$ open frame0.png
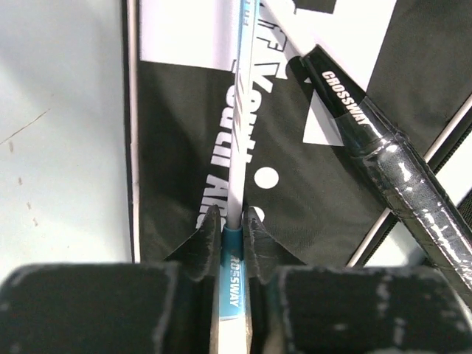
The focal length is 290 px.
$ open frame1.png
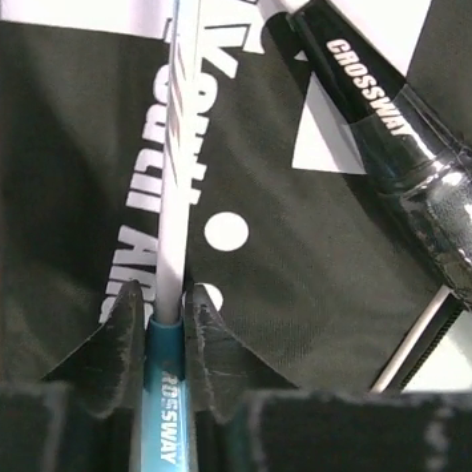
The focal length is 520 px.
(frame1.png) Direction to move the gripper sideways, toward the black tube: right.
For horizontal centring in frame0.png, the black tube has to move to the left.
